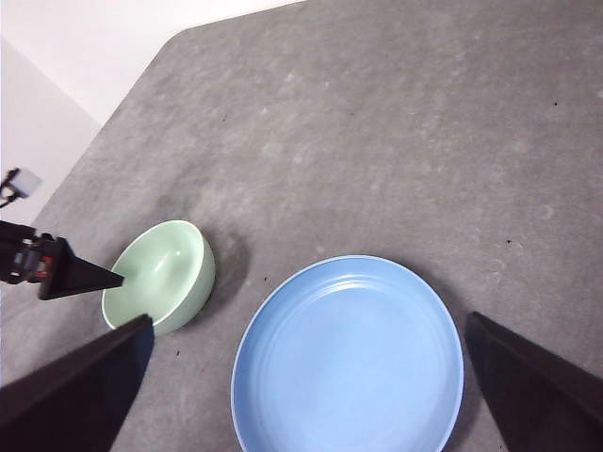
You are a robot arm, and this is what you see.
What's the forward offset of the blue plate at column 349, row 363 from the fingertips along the tool axis? Use a full sentence.
The remaining forward travel before the fingers are even with the blue plate at column 349, row 363 is 190 mm.
Relative to the claw's center line in the wrist camera, how far up or down is the blue plate at column 349, row 363? Use a full sentence.
In the end effector's frame, the blue plate at column 349, row 363's up/down displacement from the approach line is 168 mm down.
Operator check: the blue plate at column 349, row 363 left or right of TCP? Use a full sentence.
To reach the blue plate at column 349, row 363, the hand has to go right.
